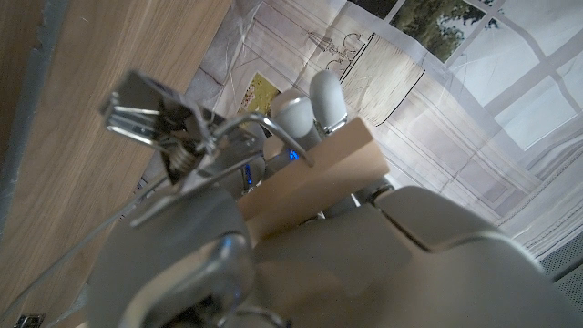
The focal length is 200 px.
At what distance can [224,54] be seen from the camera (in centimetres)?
46.0

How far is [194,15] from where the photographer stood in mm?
380

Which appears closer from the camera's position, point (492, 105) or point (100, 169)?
point (492, 105)

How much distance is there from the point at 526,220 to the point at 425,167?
0.233m

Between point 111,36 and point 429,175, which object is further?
point 429,175

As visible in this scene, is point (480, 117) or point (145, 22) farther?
point (480, 117)

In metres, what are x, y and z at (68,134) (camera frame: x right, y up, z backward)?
(-0.351, 0.051, -0.326)

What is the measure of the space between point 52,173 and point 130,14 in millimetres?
279

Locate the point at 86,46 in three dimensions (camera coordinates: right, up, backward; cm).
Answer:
(-26.7, 15.1, -27.0)

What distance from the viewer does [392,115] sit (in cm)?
37.3

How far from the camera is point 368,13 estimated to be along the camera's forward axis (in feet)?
1.166

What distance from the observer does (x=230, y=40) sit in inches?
17.74

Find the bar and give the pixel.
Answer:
[313,178]

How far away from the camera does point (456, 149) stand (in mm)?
405

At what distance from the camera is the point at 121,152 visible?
449mm

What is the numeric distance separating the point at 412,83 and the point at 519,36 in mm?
153

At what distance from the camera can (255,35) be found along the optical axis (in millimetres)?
427

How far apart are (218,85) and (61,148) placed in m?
0.294
